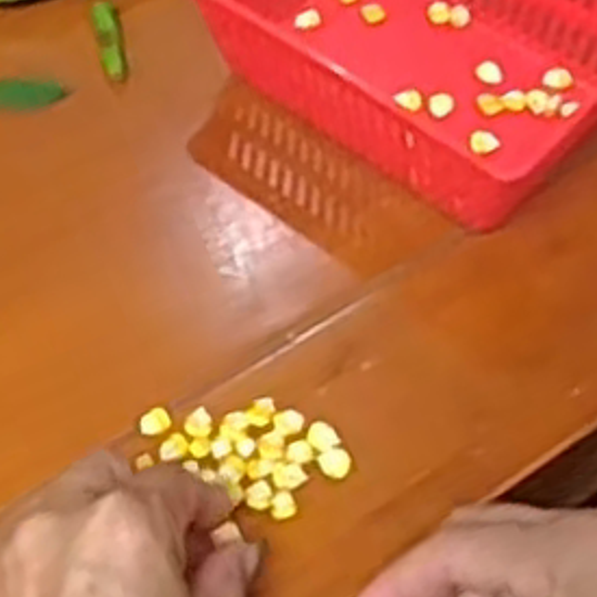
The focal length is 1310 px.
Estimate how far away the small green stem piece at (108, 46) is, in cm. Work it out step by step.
Edges: (100, 0), (120, 82)
Actual span: about 3.6 cm
Span in pixels = sqrt((120 - 100)^2 + (82 - 0)^2) = 84 px
Distance from the camera = focal length * actual span / span in pixels = 1310 * 3.6 / 84 = 56.1 cm
